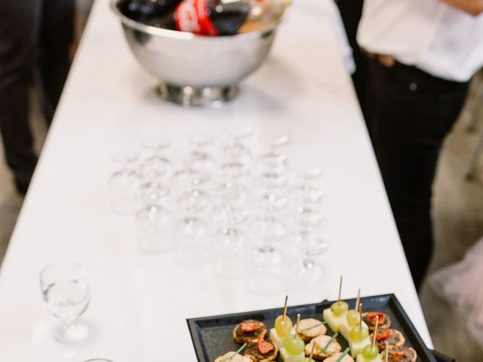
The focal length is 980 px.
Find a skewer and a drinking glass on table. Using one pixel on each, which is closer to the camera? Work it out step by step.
Skewer: pixel (375, 332), depth ≈ 102.3 cm
Drinking glass on table: pixel (66, 299), depth ≈ 114.2 cm
Compare the depths: 102.3 < 114.2
Closer to the camera: skewer
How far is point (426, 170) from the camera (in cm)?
161.9
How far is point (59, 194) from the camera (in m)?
1.334
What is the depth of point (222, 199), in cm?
133.4
